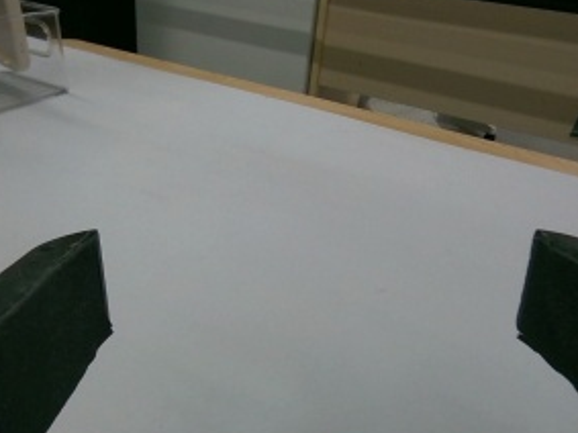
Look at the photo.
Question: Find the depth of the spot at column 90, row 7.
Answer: 134.9 centimeters.

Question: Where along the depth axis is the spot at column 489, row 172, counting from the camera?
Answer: 35.5 centimeters.

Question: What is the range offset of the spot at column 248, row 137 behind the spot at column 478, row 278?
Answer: 12.9 centimeters.

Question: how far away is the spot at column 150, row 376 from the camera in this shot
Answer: 17.0 centimeters.

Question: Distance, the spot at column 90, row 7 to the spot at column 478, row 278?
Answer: 148.6 centimeters.

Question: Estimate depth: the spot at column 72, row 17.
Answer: 131.1 centimeters.

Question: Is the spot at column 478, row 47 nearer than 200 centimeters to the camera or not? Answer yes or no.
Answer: Yes.

